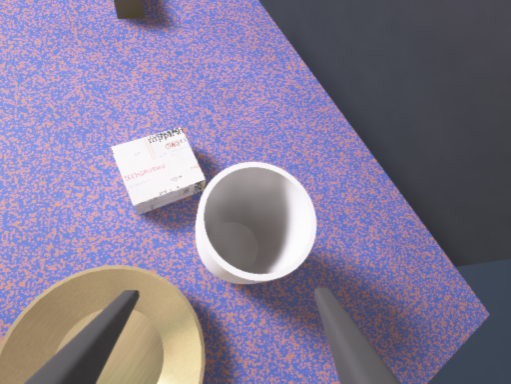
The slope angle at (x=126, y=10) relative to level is 90°.
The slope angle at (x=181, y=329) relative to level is 35°.
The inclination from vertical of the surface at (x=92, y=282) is 55°.
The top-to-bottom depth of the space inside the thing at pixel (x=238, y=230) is 4.4 inches.
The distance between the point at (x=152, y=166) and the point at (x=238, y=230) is 4.1 inches.
